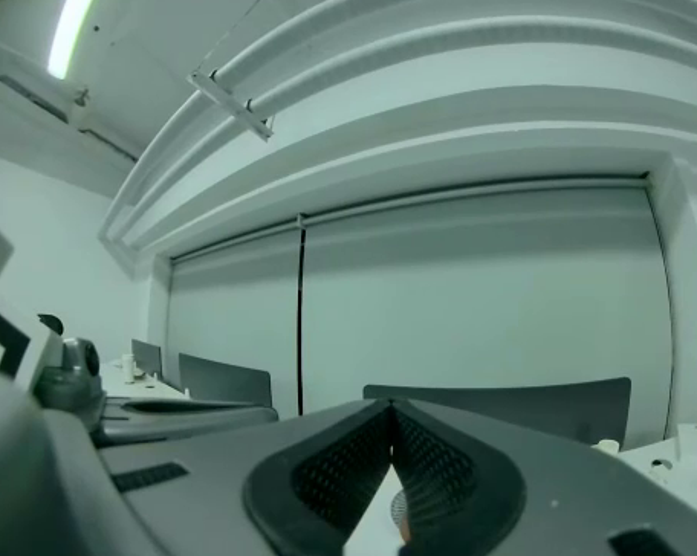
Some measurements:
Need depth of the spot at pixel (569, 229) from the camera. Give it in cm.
65 cm
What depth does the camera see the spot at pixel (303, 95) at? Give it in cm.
77 cm
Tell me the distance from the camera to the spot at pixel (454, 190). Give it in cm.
90 cm
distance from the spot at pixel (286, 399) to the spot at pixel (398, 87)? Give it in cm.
161 cm
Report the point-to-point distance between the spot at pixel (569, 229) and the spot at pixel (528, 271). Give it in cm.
26 cm
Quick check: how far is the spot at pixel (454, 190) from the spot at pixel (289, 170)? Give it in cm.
86 cm
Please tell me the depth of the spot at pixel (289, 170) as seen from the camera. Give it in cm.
120 cm
